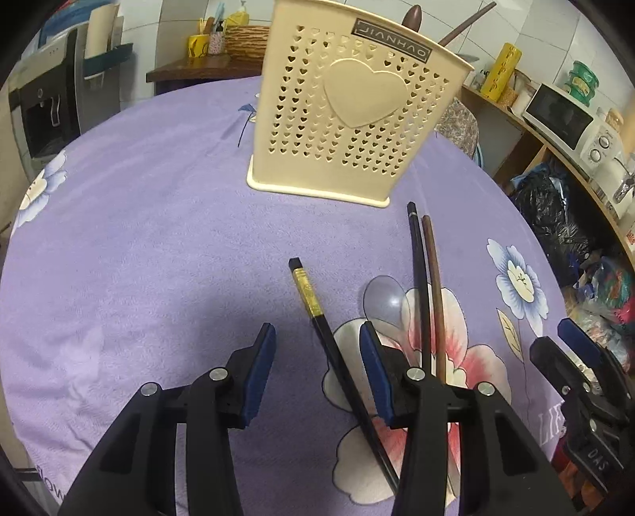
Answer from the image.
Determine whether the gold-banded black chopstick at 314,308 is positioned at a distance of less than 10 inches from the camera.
Yep
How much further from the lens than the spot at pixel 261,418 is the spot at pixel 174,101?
6.4 inches
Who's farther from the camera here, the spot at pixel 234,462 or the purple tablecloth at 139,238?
The purple tablecloth at 139,238
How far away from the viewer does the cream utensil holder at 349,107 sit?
5.4 inches
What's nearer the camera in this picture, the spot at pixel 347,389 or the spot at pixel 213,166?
The spot at pixel 347,389
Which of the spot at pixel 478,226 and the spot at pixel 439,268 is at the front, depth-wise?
The spot at pixel 439,268
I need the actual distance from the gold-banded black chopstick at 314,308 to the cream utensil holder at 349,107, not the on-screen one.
5.2 inches
